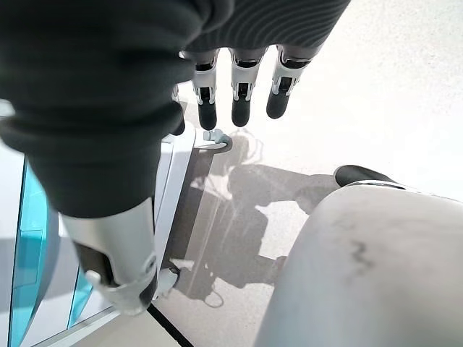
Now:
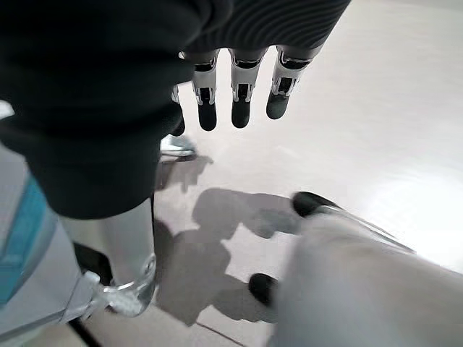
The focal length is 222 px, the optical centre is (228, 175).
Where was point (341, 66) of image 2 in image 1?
[386, 18]
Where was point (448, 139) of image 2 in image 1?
out of view
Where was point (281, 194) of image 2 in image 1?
[324, 170]
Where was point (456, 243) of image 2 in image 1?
out of view
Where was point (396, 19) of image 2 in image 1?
out of view
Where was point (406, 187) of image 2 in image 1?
out of view
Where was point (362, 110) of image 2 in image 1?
[415, 66]
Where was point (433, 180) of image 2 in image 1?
out of view
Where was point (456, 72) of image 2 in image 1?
out of view
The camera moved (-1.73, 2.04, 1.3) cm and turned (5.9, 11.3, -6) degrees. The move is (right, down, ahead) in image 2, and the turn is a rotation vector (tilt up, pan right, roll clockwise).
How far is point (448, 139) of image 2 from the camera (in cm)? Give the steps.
In image 1: out of view, so can't triangulate
Depth ≈ 55.2 cm
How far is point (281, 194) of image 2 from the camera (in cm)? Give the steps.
In image 1: (324, 170)
Lens distortion: small
With the camera's turn undone = (324, 170) rotated by (-5.9, -11.3, 6) degrees = (275, 200)
Shift in x = 275 - 281 = -6 px, too small to triangulate
Depth ≈ 68.4 cm
